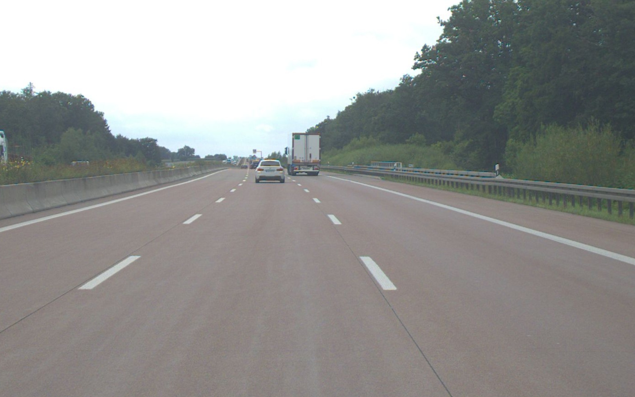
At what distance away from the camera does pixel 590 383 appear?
1076cm

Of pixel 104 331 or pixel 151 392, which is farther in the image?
pixel 104 331

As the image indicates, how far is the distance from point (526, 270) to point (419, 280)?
2568 mm

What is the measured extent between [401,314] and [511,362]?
3.49 m

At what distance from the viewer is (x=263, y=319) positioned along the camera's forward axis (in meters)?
14.7

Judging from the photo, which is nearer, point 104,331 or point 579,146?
point 104,331

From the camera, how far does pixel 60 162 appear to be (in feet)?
164

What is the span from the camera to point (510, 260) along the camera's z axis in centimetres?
2340

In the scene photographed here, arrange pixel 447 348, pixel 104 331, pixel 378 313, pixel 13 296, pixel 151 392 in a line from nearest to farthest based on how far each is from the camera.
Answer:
pixel 151 392 → pixel 447 348 → pixel 104 331 → pixel 378 313 → pixel 13 296

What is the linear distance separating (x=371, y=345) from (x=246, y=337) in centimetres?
120

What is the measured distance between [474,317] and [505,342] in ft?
6.58

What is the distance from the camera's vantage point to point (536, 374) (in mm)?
11196

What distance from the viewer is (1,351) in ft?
40.5

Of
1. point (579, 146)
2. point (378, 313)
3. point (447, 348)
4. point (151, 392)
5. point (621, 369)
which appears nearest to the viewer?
point (151, 392)

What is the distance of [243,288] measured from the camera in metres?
18.1

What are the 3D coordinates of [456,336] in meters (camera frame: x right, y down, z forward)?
(1.19, 1.17, 13.48)

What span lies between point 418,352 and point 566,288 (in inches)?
256

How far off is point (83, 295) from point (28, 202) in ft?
79.7

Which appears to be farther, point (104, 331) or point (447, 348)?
point (104, 331)

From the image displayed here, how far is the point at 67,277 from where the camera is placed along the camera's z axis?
19663 mm

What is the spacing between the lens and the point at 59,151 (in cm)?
4644

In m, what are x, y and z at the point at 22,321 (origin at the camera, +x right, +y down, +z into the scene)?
(-2.70, 1.12, 14.37)

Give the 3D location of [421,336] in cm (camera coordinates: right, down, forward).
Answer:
(89, 117, 1343)
